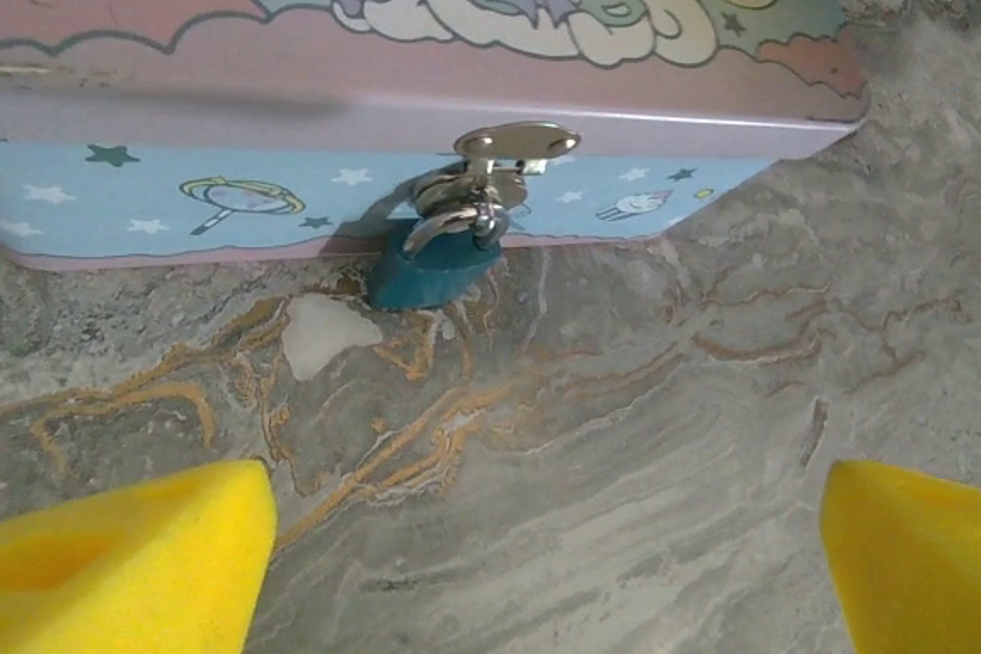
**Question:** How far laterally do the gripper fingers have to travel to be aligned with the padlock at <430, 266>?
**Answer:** 24 mm to the left.

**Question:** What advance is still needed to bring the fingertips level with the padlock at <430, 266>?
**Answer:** 55 mm.

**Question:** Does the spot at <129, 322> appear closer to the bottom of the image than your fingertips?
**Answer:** No.

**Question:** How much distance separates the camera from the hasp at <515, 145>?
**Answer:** 111 mm.

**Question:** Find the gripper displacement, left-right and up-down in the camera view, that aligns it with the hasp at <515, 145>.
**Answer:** 5 mm to the left, 39 mm up.

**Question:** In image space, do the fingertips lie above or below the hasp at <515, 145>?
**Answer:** Below.

